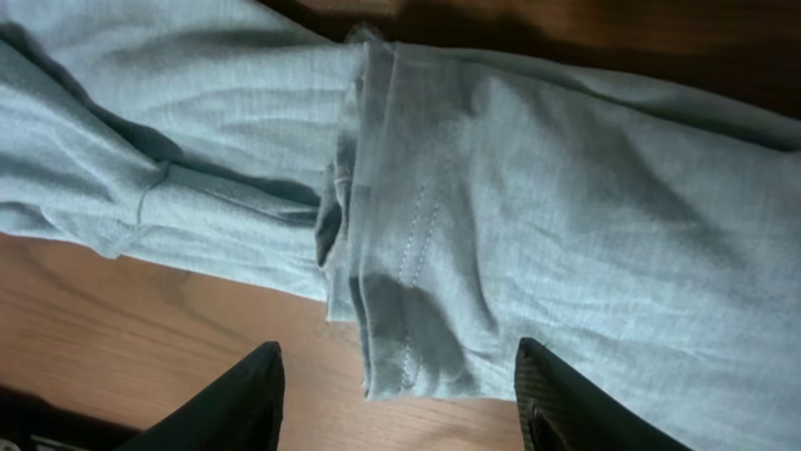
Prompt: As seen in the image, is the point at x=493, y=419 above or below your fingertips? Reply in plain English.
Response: The point at x=493, y=419 appears below the fingertips in the image.

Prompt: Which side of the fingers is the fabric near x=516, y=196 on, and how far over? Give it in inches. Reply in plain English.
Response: The lateral shift required before the jaws line up with the fabric near x=516, y=196 is 1.5in to the right.

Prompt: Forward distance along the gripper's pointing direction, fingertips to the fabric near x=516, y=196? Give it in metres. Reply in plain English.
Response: Moving straight along its axis, the tool tip reaches the level of the fabric near x=516, y=196 after 0.053m.

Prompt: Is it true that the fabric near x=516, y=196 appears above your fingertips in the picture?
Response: Yes.

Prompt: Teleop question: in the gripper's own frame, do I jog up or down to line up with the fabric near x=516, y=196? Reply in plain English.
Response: To aim directly at the fabric near x=516, y=196, the end effector must shift, in its own frame, up.

